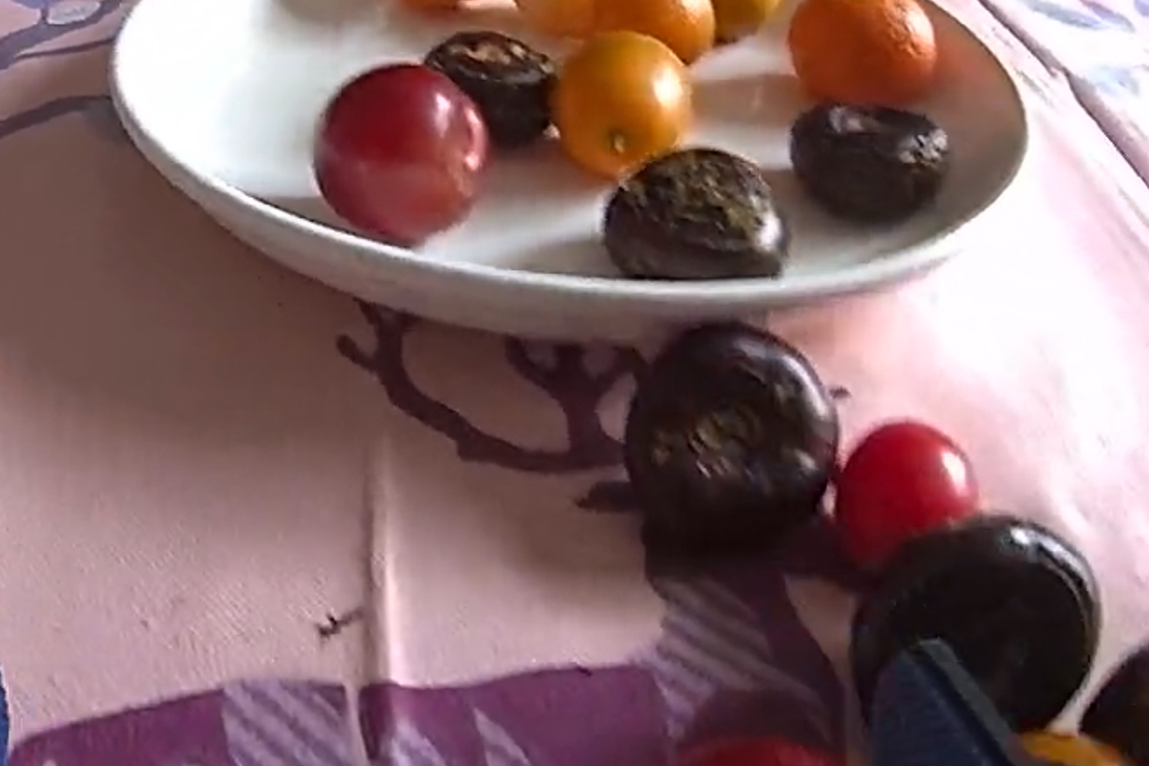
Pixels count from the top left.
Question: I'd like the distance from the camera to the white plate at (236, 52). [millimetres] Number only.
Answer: 310

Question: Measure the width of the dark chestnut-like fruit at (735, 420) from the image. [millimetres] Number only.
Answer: 40

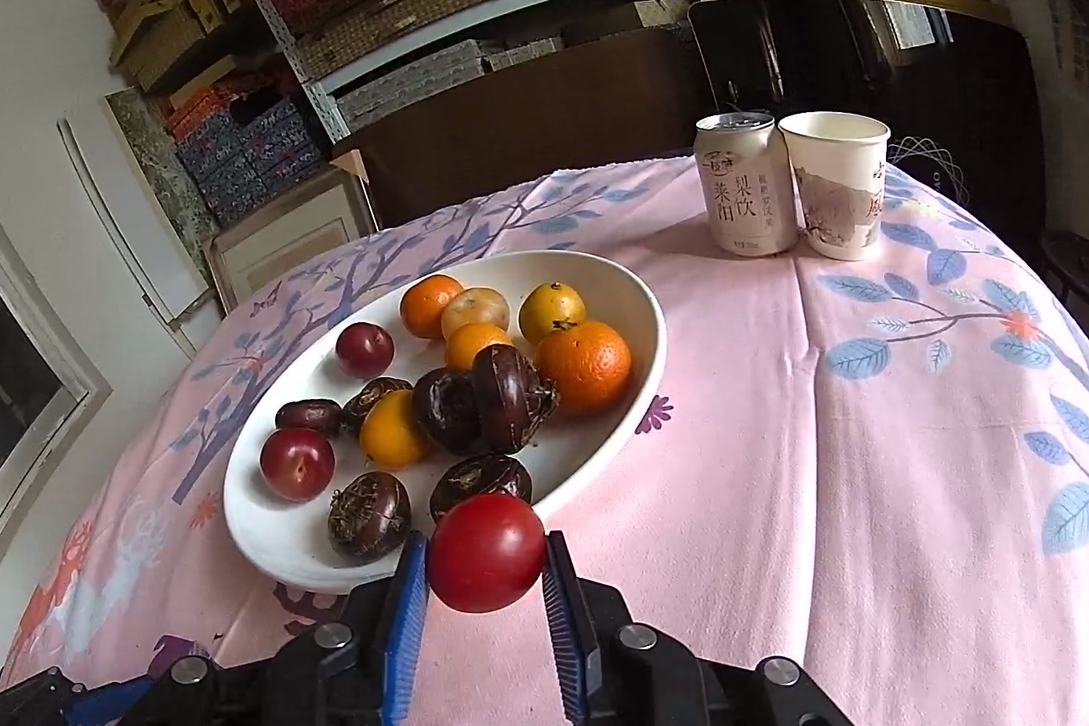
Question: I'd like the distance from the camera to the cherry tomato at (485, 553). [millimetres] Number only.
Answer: 110

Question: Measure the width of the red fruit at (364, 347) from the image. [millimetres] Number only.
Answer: 39

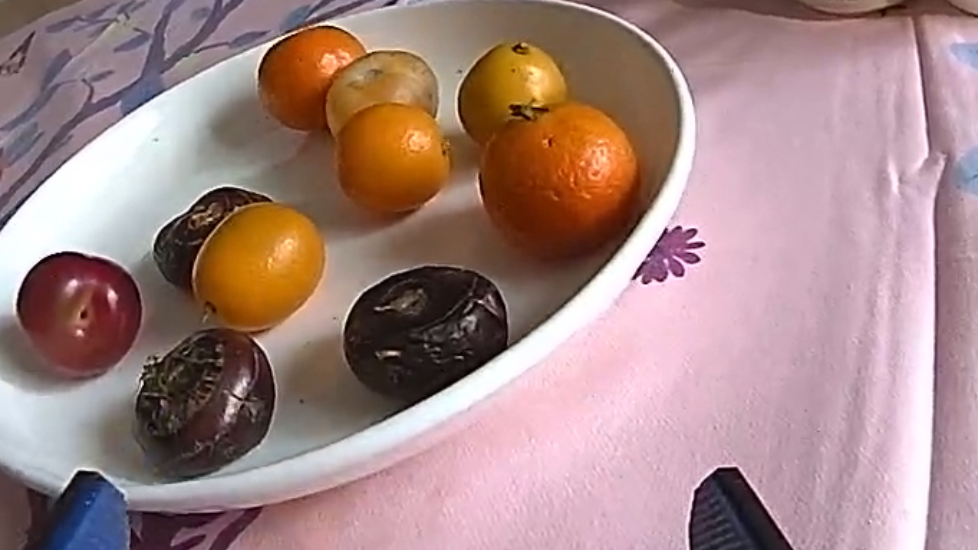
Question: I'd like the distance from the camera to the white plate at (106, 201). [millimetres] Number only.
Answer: 356

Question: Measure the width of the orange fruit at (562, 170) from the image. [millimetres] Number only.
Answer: 44

